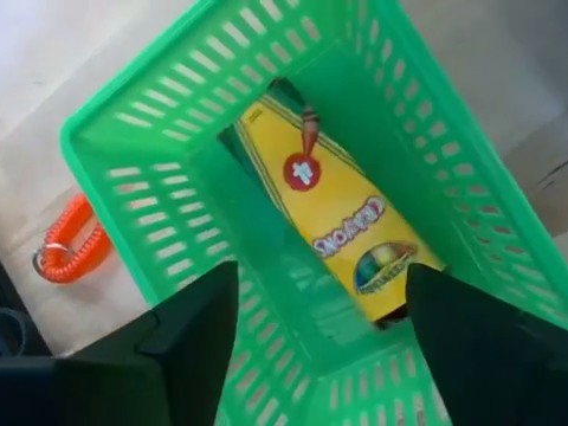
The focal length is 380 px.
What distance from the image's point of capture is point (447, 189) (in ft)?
0.460

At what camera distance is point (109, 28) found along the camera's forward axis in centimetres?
18.6

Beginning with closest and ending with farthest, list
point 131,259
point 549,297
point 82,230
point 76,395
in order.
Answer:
point 76,395 < point 549,297 < point 131,259 < point 82,230

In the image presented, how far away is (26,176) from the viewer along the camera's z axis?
0.214 metres

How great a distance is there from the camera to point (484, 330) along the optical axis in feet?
0.223

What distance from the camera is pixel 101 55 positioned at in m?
0.189

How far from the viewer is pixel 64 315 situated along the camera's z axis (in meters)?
0.219

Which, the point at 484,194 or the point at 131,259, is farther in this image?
the point at 131,259

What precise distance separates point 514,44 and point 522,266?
0.084 meters

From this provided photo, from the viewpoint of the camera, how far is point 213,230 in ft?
0.559

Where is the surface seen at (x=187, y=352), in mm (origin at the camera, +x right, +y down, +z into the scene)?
(-17, 24, 67)

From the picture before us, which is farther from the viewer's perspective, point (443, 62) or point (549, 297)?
point (443, 62)

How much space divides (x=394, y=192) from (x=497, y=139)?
0.140ft

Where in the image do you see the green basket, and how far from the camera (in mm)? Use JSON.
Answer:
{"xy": [140, 82], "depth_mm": 124}

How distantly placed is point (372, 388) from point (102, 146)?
139mm

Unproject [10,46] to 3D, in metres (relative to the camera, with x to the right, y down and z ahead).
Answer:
(-0.147, -0.089, 0.204)

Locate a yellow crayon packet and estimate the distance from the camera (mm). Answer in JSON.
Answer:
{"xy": [330, 213], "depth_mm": 147}

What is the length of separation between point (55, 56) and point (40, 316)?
14.7 centimetres

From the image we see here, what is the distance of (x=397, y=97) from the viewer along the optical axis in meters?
0.134
